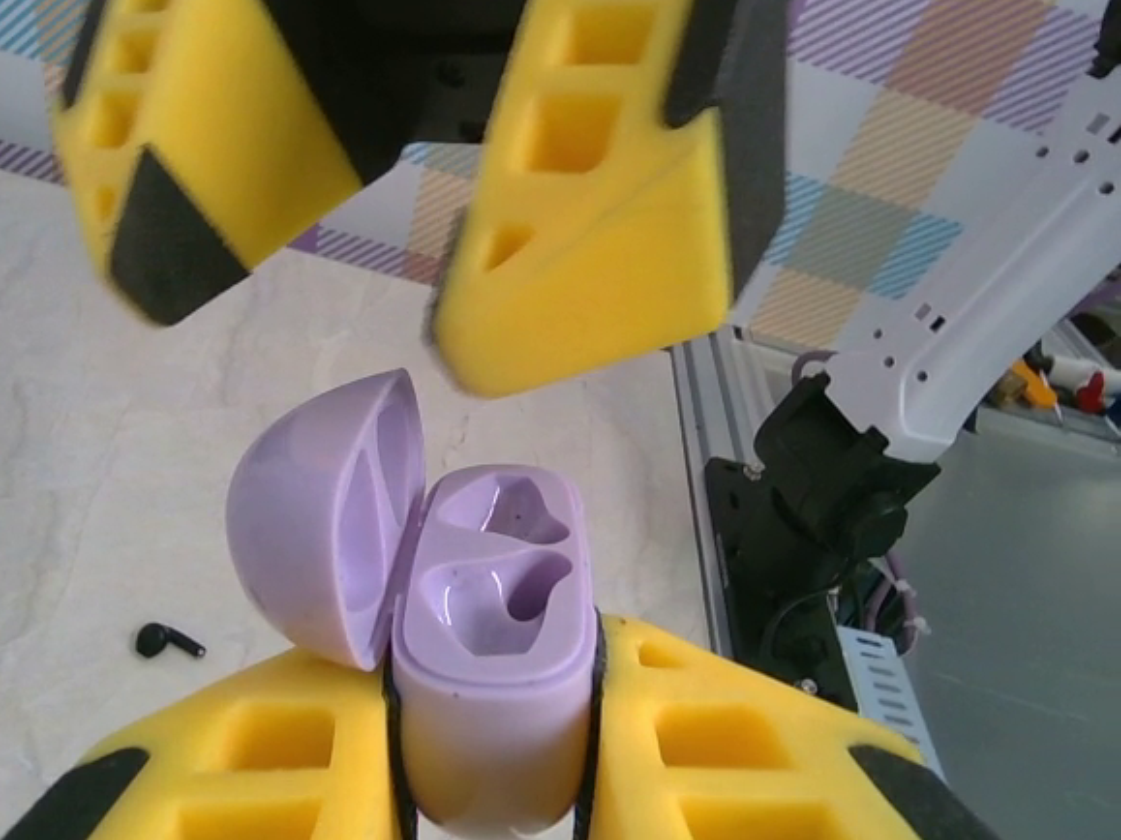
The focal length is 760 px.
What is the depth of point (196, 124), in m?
0.119
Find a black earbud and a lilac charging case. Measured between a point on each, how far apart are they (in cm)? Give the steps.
Black earbud: pixel (155, 637), depth: about 37.0 cm
Lilac charging case: pixel (469, 579), depth: about 7.8 cm
Difference across the image: about 19.3 cm
Depth difference = 37.0 - 7.8 = 29.2 cm
Distance = sqrt(difference across the image^2 + depth difference^2) = sqrt(19.3^2 + 29.2^2) = 35.0 cm
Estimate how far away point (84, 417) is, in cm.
47.4
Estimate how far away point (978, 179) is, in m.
0.658
